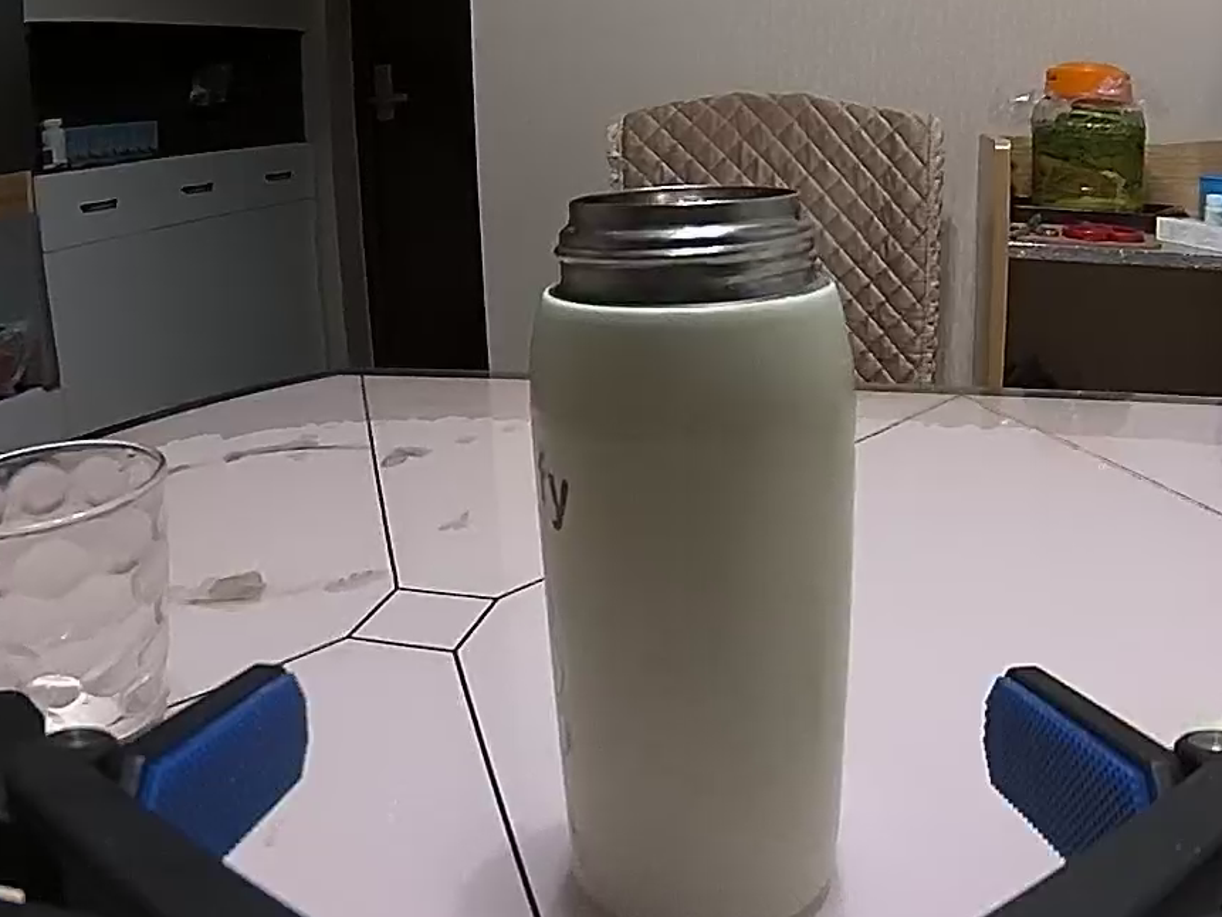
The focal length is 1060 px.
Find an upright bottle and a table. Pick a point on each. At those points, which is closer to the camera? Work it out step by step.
Upright bottle: at (696, 579), depth ≈ 18.8 cm
Table: at (1134, 494), depth ≈ 48.2 cm
Depths: 18.8 < 48.2
Answer: upright bottle
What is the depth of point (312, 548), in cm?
45.5
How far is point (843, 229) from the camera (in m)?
1.259
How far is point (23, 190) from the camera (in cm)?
198.5
